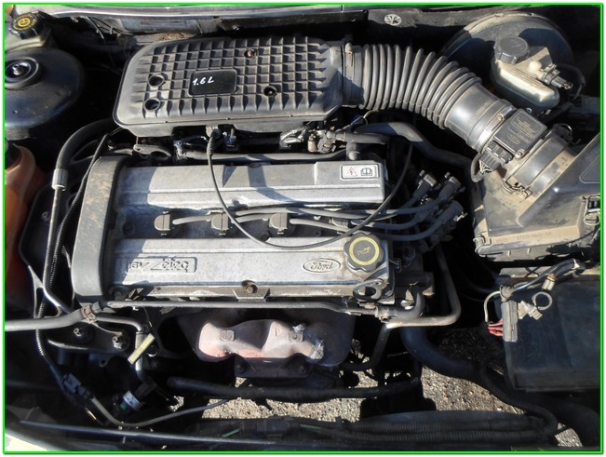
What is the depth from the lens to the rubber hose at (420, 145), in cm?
78.1
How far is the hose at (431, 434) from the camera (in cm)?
66.0
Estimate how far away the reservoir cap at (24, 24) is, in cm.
76.9
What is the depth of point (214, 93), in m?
0.76
